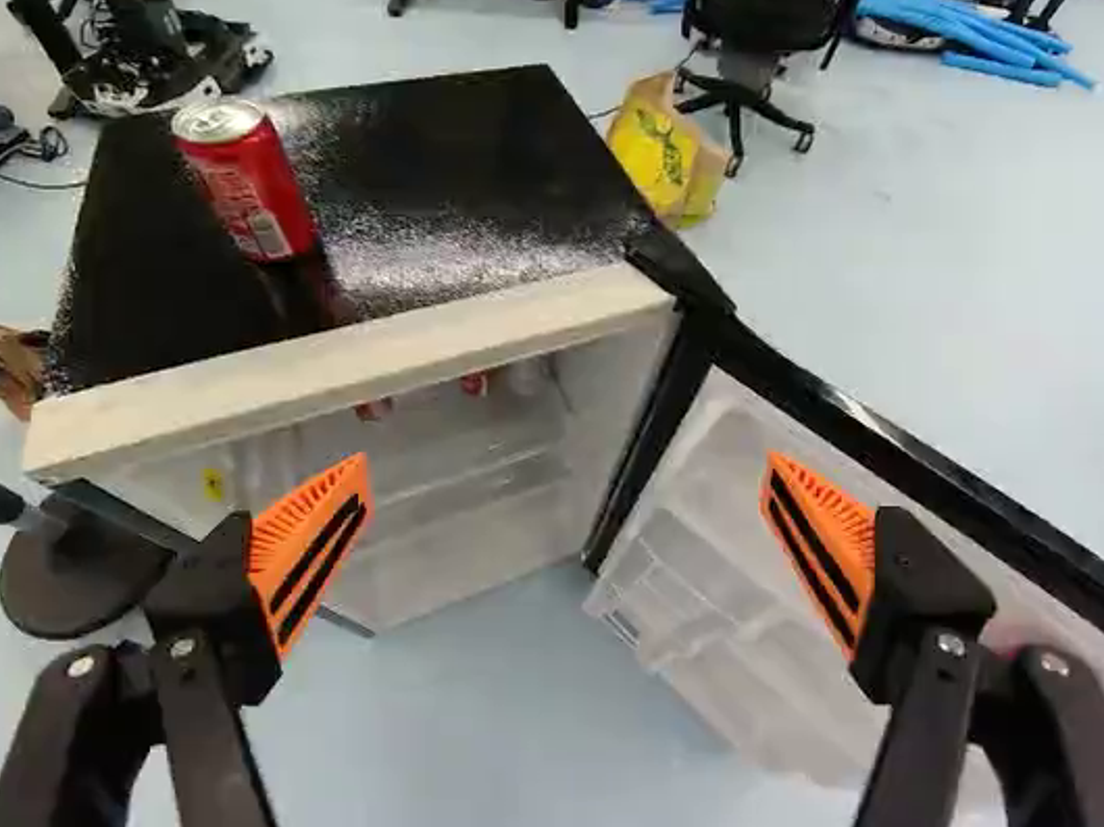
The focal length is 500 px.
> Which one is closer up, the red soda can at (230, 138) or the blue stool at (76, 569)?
The red soda can.
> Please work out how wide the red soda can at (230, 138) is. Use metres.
0.058 metres.
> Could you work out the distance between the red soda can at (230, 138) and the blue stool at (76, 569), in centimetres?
100.3 centimetres.
